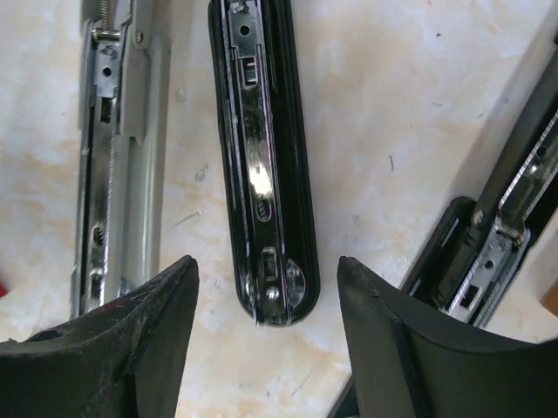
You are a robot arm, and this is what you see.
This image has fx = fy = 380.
What's the z-distance of pixel 479,92 from the camera?
a) 110 mm
b) 167 mm
Answer: b
How far is pixel 243,160 located from pixel 36,63?
a) 119 mm
b) 77 mm
Answer: a
What is the depth value of pixel 30,185?
a) 197 mm
b) 377 mm
c) 102 mm
Answer: a
What's the camera's distance to pixel 534,17?
a) 160 mm
b) 110 mm
c) 76 mm
Answer: a
From the camera's viewpoint, is pixel 173,239 closer in than pixel 243,160?
a) Yes
b) No
Answer: b
Estimate the camera's range to pixel 453,174.
a) 350 mm
b) 87 mm
c) 43 mm
d) 174 mm
Answer: d
Not the pixel distance, the real one: how far is pixel 534,17 from pixel 30,185?
a) 68 mm
b) 131 mm
c) 253 mm
d) 35 mm
Answer: c
If I'm looking through this camera, how far away is pixel 36,63?
a) 123 mm
b) 186 mm
Answer: b
